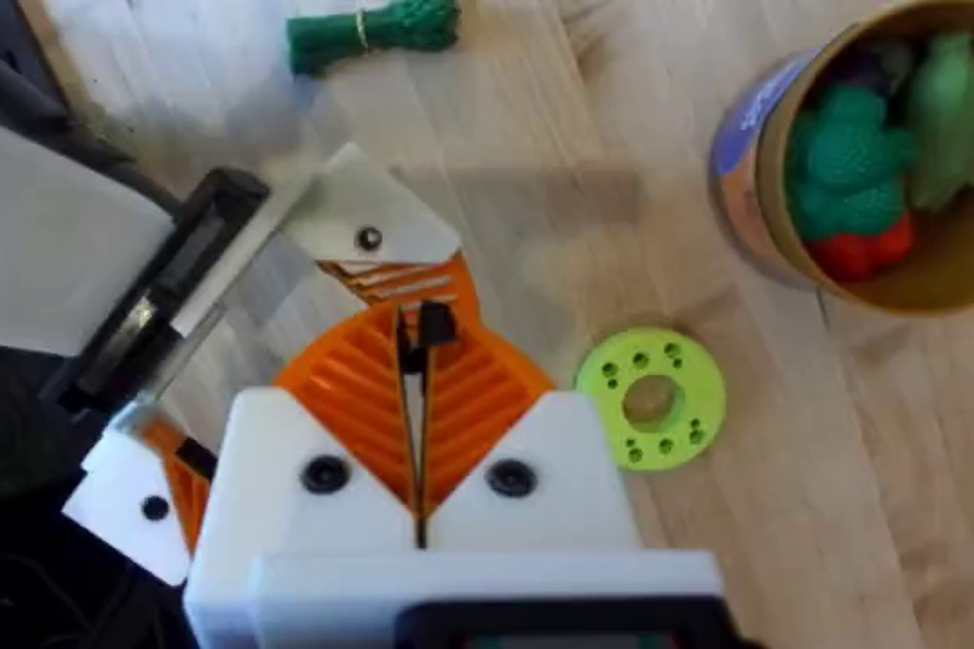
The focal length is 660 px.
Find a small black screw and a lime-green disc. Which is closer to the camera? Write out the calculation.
Small black screw: pixel (327, 469), depth ≈ 12.2 cm
Lime-green disc: pixel (643, 352), depth ≈ 39.7 cm
Depths: 12.2 < 39.7
Closer to the camera: small black screw
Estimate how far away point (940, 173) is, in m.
0.34
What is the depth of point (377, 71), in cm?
39.7
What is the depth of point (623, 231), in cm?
40.7
